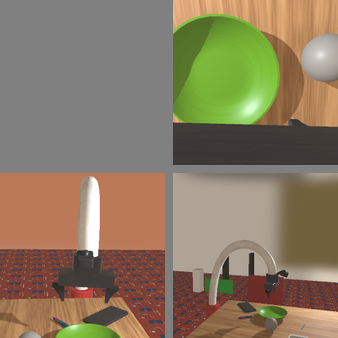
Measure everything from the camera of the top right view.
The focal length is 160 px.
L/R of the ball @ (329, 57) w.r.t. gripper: right
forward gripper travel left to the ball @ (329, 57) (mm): 76
